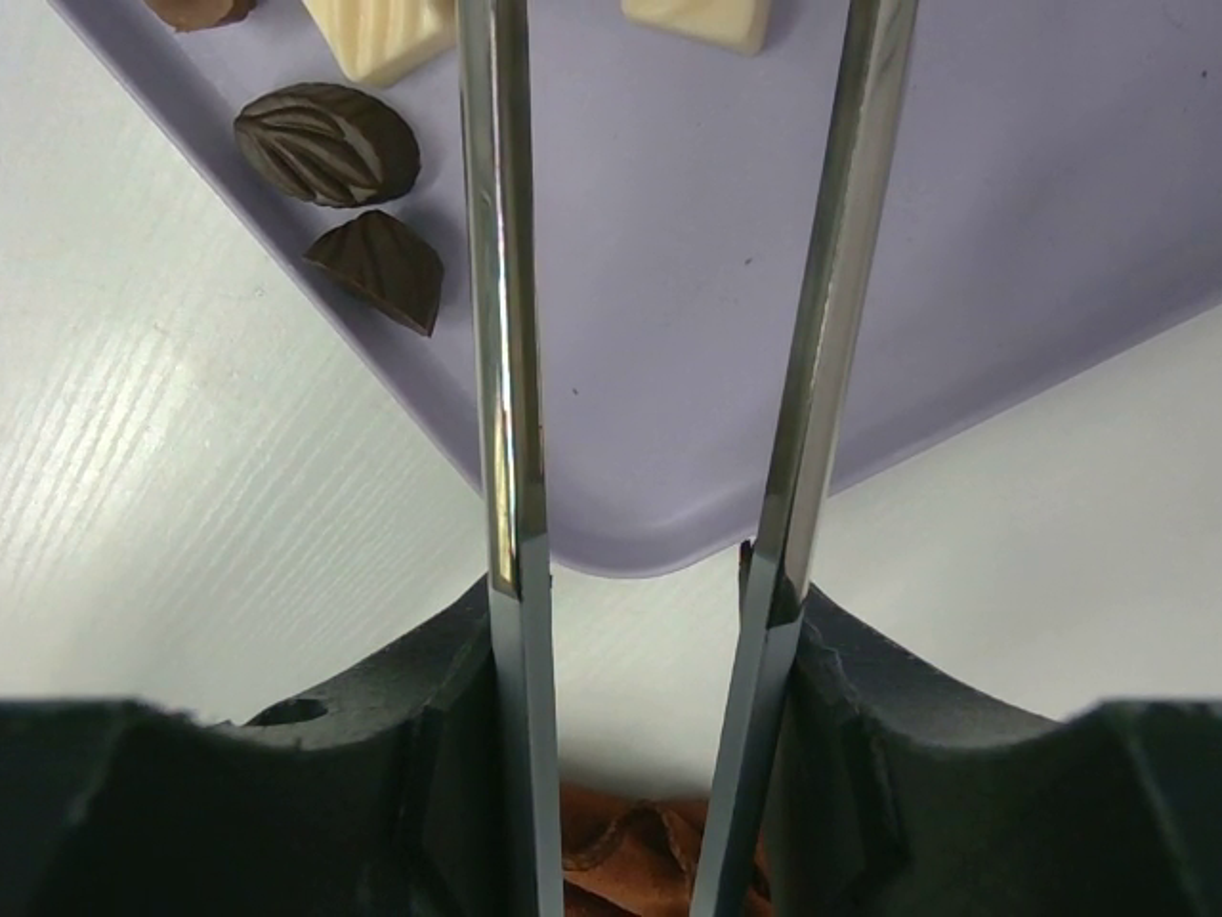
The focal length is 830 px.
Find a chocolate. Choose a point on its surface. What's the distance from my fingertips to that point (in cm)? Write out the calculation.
Where the fingertips would meet: pixel (644, 554), depth: about 15.0 cm
Chocolate: pixel (321, 138), depth: about 16.5 cm
Ahead = object depth - fingertip depth = 16.5 - 15.0 = 1.5 cm
Right of the fingertips: about -6.5 cm
Down from the fingertips: about -8.2 cm
Distance = sqrt(ahead^2 + right^2 + down^2) = sqrt(1.5^2 + (-6.5)^2 + (-8.2)^2) = 10.6 cm
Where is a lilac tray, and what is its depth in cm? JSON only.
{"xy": [1154, 144], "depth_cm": 15.8}
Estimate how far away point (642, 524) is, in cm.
21.7
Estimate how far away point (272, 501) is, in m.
0.235
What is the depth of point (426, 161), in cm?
17.8
